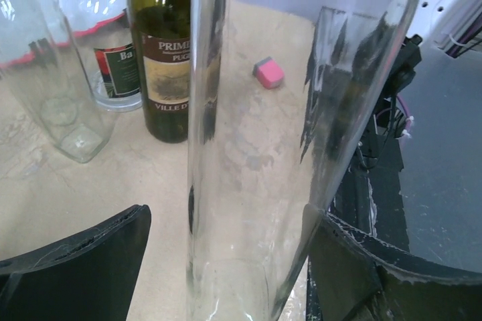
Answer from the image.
side offset from the jaws to the bottle located at 158,17 (inches) = left 2.6
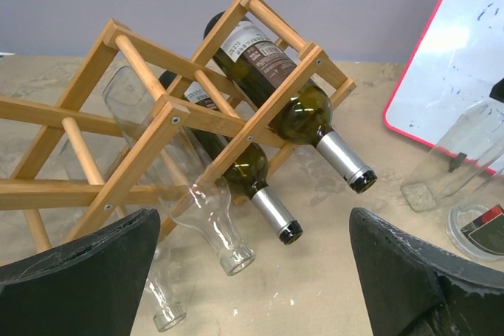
side offset from the jaws to the wine rack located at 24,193 (inches) = left 6.6
